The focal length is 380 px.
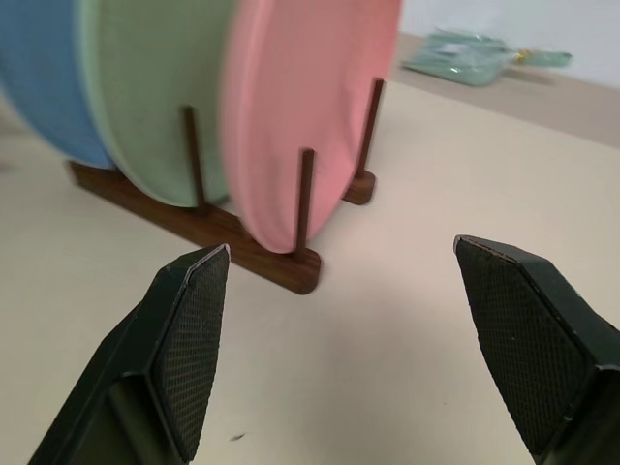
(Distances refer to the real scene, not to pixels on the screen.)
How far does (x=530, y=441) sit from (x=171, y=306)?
0.229 feet

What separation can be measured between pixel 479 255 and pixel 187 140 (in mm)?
171

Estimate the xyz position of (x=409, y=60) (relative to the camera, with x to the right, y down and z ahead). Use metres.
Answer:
(0.148, -0.245, 0.541)

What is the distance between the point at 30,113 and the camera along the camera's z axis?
22.6cm

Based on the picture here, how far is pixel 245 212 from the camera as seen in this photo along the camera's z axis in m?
0.16

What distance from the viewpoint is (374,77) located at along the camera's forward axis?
0.27m

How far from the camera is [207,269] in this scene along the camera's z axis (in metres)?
0.08

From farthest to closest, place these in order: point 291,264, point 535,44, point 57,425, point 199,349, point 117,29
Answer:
point 535,44 > point 291,264 > point 117,29 > point 199,349 > point 57,425

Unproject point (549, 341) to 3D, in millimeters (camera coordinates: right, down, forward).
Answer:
(42, 19, 65)

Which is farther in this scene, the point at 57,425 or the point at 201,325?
the point at 201,325

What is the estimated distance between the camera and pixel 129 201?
0.906ft

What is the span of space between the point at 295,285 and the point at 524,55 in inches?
18.08

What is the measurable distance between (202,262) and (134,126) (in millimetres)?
140

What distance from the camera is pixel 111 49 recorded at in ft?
0.54

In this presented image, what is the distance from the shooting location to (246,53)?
122mm

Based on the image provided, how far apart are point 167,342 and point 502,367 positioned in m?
0.07

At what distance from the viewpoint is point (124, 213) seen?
288 millimetres

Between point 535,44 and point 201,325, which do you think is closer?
point 201,325

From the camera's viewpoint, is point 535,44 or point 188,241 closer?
point 188,241

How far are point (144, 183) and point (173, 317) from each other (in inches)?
6.52

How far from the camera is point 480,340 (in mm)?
89

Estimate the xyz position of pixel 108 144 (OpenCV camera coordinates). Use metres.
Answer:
(-0.096, -0.043, 0.185)

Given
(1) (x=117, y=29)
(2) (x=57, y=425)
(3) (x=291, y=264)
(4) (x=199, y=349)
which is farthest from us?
(3) (x=291, y=264)
